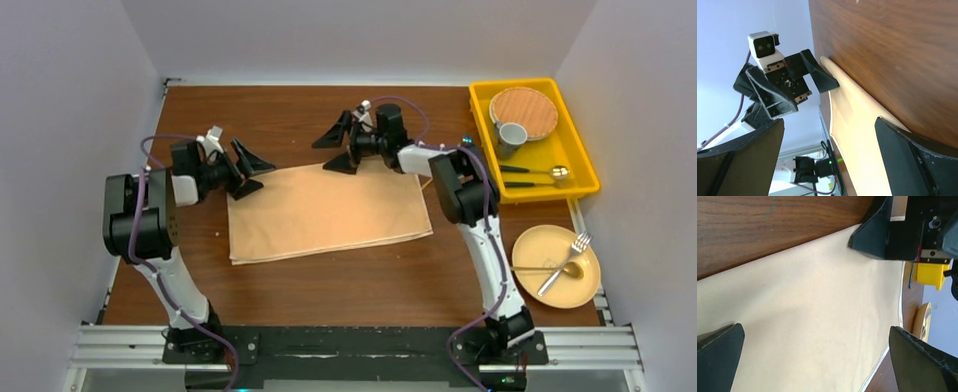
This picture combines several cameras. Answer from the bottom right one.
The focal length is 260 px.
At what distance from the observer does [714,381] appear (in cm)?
11.2

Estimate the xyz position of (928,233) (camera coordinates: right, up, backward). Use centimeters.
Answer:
(12.0, 7.2, -30.0)

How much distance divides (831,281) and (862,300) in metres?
0.093

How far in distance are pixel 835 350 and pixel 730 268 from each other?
6.61 inches

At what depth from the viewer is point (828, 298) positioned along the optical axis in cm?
25.0

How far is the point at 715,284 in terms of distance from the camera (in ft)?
0.443

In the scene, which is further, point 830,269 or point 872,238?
point 872,238

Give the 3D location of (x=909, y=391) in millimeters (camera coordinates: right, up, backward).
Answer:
(36, -43, -112)

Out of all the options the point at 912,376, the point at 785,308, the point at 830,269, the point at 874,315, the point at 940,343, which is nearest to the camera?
the point at 912,376

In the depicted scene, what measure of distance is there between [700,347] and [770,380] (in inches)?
3.78

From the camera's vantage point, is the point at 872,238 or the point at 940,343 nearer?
the point at 872,238

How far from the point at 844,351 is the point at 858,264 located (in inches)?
4.15

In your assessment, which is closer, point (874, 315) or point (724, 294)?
point (724, 294)

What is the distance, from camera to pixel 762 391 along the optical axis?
18.2 centimetres

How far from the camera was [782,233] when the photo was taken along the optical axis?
0.178 metres

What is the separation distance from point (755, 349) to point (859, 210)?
0.641ft

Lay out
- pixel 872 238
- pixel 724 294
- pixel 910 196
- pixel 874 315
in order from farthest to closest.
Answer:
pixel 874 315 → pixel 910 196 → pixel 872 238 → pixel 724 294

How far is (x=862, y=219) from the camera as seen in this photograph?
30.1cm

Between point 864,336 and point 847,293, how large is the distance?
9.5cm

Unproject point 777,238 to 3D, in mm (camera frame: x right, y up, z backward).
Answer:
(-34, 39, -175)

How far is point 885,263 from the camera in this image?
0.403 metres

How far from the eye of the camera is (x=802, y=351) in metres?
0.222

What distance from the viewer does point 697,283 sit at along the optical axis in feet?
0.415
